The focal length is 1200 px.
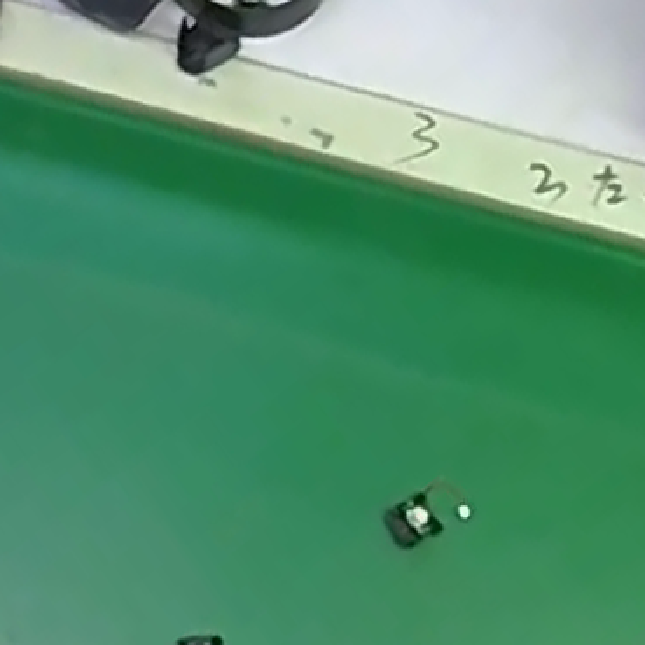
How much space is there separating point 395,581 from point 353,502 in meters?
0.04

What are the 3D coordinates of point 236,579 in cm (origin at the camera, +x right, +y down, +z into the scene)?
(-4.1, 12.1, 58.9)

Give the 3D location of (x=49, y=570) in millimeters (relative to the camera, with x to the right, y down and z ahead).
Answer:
(-132, 118, 593)

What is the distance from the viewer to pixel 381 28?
0.74 metres

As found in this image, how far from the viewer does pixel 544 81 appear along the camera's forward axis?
0.74 meters

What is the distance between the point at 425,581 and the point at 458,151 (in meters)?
0.25

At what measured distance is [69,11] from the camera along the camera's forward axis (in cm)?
72.0

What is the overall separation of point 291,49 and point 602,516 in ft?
1.06

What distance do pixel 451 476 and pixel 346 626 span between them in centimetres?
9.0

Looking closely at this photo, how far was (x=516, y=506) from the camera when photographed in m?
0.61

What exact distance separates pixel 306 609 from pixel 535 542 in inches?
4.62

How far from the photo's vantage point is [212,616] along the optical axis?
1.907ft

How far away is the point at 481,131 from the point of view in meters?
0.71

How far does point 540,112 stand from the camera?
0.73 meters

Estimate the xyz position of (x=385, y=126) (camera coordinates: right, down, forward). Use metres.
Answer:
(0.038, -0.117, 0.708)

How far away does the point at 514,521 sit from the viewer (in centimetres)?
61.3

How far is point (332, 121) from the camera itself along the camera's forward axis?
0.71m

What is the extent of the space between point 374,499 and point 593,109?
286mm
